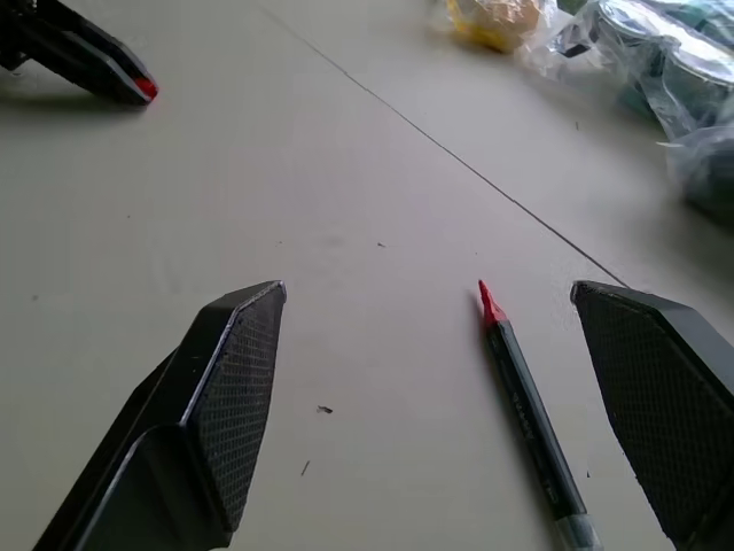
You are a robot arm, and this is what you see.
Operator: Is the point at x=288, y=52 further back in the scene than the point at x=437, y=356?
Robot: Yes.
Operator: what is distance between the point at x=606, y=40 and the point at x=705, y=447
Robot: 44.0 cm.
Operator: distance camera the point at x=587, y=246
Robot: 27.2 cm.
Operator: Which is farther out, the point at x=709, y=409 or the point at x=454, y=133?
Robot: The point at x=454, y=133.
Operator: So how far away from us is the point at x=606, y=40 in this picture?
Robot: 39.5 cm.
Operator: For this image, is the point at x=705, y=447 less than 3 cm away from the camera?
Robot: No.
